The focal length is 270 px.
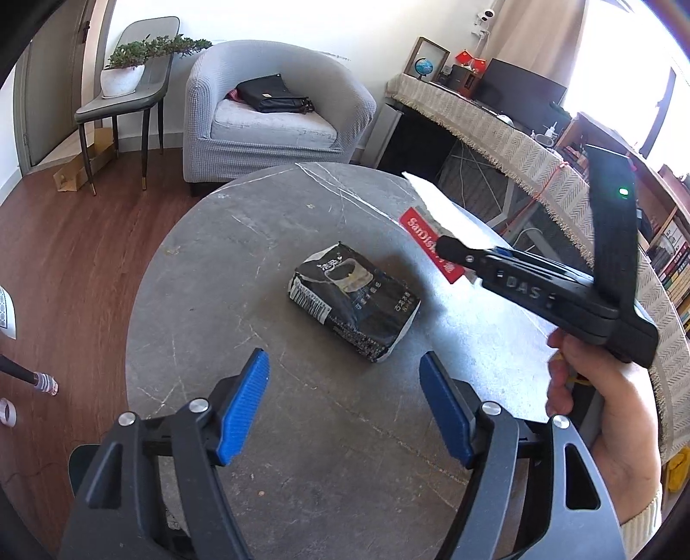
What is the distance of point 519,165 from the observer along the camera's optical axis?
0.727 meters

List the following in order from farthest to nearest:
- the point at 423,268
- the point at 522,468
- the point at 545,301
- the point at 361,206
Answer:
the point at 361,206, the point at 423,268, the point at 522,468, the point at 545,301

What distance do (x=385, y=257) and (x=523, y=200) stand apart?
3.694ft

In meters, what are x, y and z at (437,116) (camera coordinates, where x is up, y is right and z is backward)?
(0.829, 0.462, -1.047)

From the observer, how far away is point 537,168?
0.661m

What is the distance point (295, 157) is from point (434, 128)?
0.938m

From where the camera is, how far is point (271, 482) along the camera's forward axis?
0.098m

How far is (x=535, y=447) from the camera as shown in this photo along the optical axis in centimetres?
5.7

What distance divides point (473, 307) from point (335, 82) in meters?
1.122

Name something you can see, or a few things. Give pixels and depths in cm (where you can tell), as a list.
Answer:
- package (436, 235): 20.9 cm
- crumpled black snack wrapper (354, 300): 15.9 cm
- cloth-covered desk (518, 147): 71.3 cm
- potted plant (125, 73)
- black bag (274, 95): 88.6 cm
- grey armchair (276, 116): 84.8 cm

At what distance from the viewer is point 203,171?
2.731 feet

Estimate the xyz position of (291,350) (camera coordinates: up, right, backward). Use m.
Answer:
(-0.038, -0.030, -0.150)

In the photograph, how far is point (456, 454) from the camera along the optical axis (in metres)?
0.065

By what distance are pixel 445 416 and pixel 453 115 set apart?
129.4cm

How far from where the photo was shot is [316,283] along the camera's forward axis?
0.510ft

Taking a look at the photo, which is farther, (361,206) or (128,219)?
(128,219)

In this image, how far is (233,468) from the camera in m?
0.097

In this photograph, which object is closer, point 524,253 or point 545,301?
point 545,301
